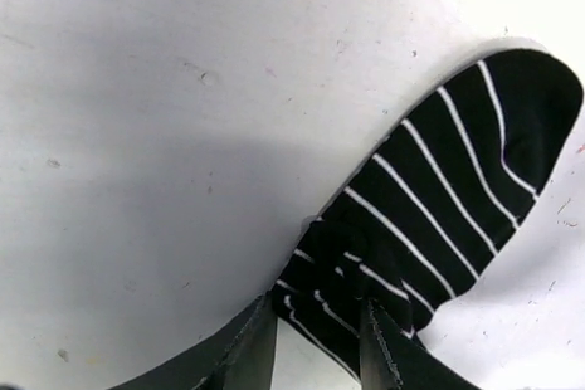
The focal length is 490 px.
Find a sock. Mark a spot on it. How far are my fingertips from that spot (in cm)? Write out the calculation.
Where the fingertips would meet: pixel (315, 307), depth ≈ 14.9 cm
Sock: pixel (425, 214), depth ≈ 16.1 cm
Ahead = object depth - fingertip depth = 16.1 - 14.9 = 1.2 cm
Right of the fingertips ≈ 3.5 cm
Down from the fingertips ≈ -2.9 cm
Straight-line distance = sqrt(ahead^2 + right^2 + down^2) = sqrt(1.2^2 + 3.5^2 + (-2.9)^2) = 4.7 cm
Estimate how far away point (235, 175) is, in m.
0.12
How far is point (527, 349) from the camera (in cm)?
27.7
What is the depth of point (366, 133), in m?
0.14
